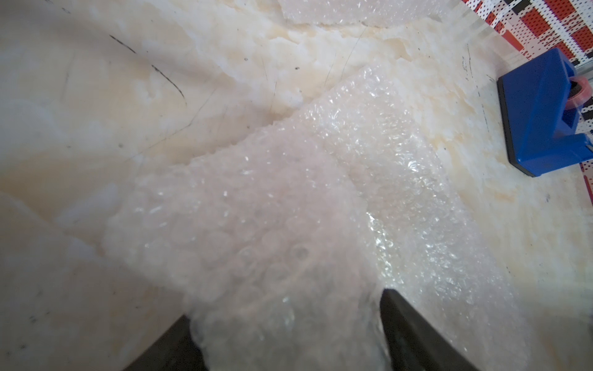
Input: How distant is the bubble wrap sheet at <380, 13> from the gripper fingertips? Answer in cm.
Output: Roughly 27.7 cm
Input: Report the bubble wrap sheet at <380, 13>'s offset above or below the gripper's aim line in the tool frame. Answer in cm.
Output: 14.1 cm up
